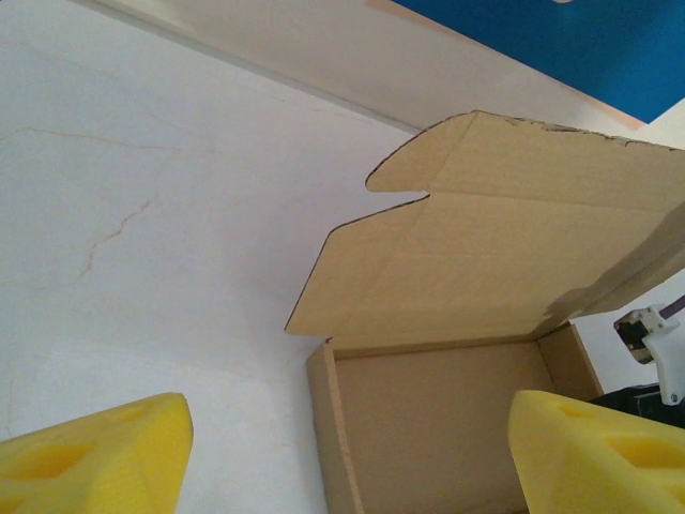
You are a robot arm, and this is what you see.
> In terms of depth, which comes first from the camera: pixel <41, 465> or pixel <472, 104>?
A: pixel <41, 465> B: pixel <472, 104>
A
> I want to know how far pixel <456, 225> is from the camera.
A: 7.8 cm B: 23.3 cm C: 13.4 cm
B
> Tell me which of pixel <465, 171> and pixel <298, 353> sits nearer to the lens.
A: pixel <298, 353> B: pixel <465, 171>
B
